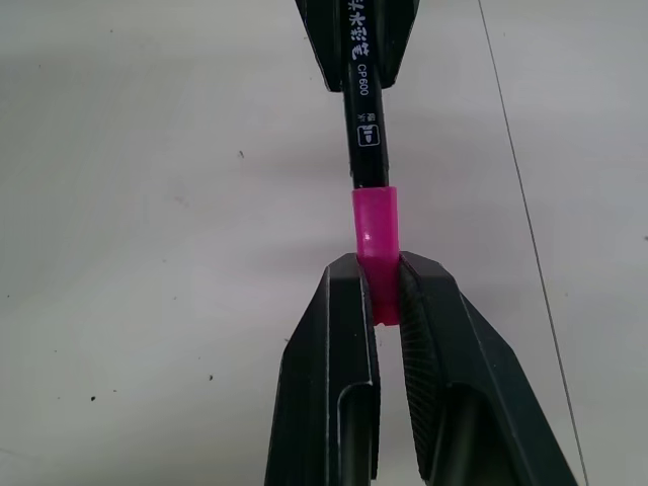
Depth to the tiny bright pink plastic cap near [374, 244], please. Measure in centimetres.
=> 9.4 centimeters
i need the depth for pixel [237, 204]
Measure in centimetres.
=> 21.0 centimeters
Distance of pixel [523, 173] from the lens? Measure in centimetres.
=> 24.4 centimeters
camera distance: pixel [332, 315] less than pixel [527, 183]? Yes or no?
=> yes
